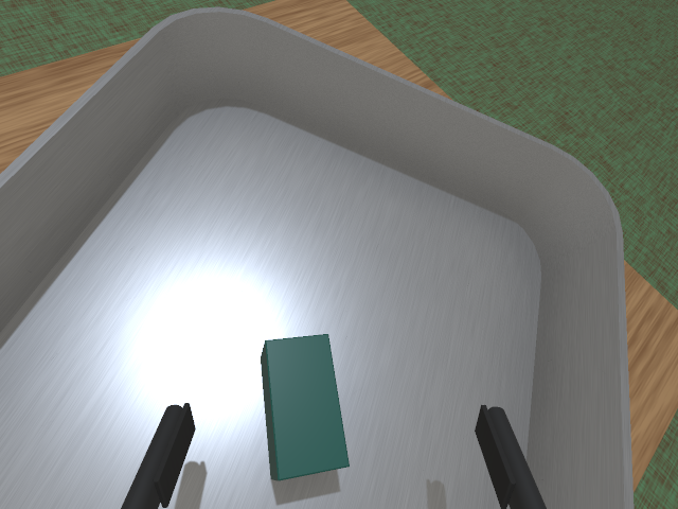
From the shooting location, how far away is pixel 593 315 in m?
0.20

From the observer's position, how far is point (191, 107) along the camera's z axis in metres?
0.25

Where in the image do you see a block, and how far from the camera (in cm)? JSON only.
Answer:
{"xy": [302, 407], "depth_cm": 15.8}

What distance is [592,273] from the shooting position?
0.21 meters

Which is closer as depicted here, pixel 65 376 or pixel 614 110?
pixel 65 376

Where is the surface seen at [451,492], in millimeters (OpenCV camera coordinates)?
(51, 108, 186)

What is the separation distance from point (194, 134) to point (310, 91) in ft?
0.24

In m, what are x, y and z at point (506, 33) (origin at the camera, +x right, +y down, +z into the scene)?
(0.156, -0.206, 0.382)

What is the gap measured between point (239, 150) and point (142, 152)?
5.3 cm

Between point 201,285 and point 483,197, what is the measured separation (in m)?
0.18

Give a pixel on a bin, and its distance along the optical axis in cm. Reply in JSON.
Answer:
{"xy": [298, 233], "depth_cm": 22.9}

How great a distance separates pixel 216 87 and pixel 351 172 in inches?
3.84

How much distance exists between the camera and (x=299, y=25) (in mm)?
317

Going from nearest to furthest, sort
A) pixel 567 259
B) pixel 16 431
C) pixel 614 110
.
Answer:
1. pixel 16 431
2. pixel 567 259
3. pixel 614 110

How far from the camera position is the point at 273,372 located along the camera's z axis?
0.16 metres

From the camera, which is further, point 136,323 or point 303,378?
point 136,323

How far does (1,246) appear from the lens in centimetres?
15.5

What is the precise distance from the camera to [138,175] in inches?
8.77

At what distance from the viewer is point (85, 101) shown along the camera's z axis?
168 mm
